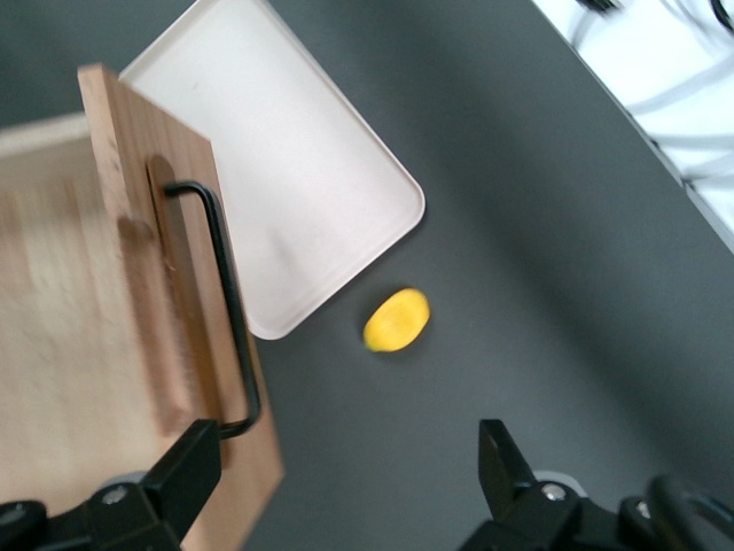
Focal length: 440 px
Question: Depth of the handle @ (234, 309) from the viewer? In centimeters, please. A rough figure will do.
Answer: Approx. 28 cm

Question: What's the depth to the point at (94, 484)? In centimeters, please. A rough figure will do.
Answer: Approx. 35 cm

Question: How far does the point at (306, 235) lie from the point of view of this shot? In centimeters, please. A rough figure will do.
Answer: Approx. 54 cm

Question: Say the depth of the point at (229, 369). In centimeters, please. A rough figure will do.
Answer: Approx. 31 cm

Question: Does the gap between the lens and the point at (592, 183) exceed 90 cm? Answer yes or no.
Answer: No

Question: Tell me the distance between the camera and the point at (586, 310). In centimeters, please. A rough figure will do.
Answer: Approx. 51 cm

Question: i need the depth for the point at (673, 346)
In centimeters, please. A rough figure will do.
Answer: Approx. 50 cm

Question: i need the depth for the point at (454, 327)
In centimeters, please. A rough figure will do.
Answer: Approx. 53 cm

